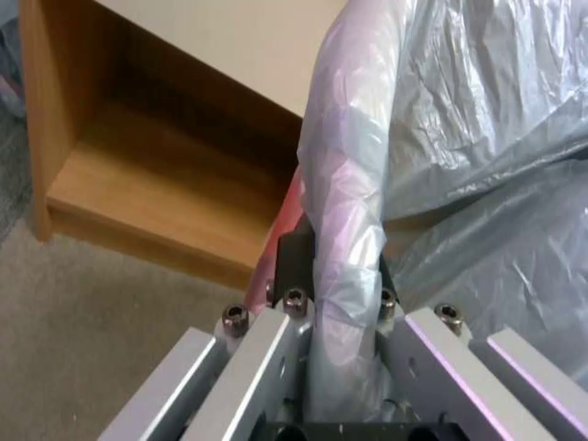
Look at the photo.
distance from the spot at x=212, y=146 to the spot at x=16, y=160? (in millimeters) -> 288
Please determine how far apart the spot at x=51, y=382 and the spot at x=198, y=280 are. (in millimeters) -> 200
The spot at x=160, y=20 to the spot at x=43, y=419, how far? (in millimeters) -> 334
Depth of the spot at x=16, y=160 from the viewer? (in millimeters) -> 439
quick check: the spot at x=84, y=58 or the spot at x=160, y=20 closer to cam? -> spot at x=160, y=20
